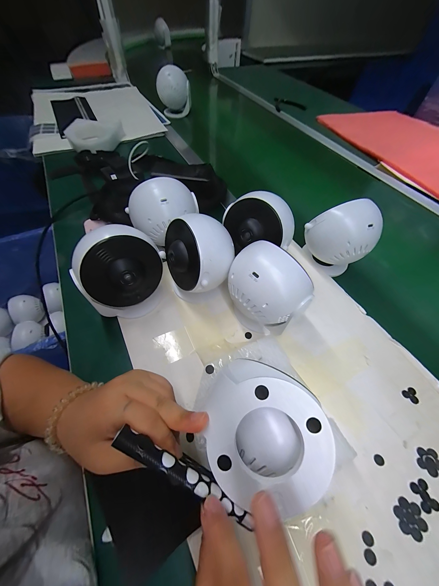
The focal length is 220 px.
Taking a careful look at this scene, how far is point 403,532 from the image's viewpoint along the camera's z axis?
210 millimetres

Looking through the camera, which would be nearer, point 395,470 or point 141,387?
point 141,387

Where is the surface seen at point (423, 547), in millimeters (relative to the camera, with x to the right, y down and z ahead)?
(193, 241, 204)

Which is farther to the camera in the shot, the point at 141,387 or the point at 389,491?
the point at 389,491

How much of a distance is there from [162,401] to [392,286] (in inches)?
47.92

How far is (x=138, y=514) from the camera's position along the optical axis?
0.21 meters

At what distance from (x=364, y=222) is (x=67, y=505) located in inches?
18.33

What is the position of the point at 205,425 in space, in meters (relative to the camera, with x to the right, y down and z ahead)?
(-0.010, 0.095, 0.155)

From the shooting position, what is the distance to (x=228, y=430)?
0.15 meters

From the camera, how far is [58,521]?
18.3 cm

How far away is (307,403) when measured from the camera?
15.1cm

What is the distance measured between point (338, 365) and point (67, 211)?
0.58 metres

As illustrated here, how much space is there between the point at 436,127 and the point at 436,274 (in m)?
0.56

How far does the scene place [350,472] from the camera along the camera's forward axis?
232 mm

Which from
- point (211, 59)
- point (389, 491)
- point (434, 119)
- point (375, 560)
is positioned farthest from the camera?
point (211, 59)

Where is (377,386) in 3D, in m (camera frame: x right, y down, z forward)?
(0.209, 0.123, 0.286)

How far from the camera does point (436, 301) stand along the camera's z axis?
94.0 cm

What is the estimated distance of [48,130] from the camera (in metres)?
0.67

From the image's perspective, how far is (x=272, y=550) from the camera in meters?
0.10

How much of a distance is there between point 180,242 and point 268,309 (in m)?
0.14

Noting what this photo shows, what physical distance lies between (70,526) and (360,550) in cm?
26.5

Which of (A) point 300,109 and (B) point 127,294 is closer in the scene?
(B) point 127,294

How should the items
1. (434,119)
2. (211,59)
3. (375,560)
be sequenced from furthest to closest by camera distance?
(211,59)
(434,119)
(375,560)
